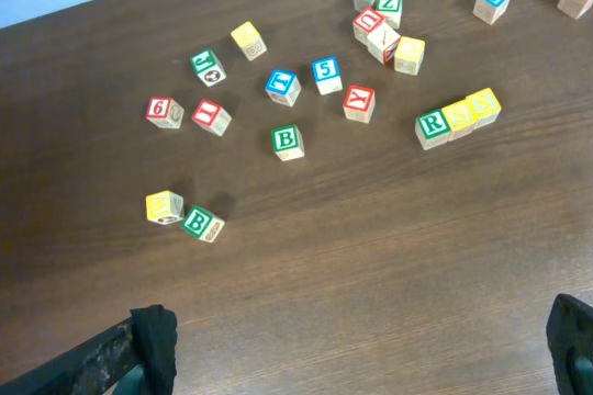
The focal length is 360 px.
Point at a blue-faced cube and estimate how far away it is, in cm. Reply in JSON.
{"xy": [326, 70], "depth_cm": 43.5}
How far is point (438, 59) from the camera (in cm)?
45.4
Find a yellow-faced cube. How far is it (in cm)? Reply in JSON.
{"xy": [164, 202], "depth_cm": 41.6}
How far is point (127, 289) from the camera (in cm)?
42.8
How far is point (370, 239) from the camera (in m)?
0.41
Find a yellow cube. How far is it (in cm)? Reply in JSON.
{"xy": [458, 113], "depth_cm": 39.8}
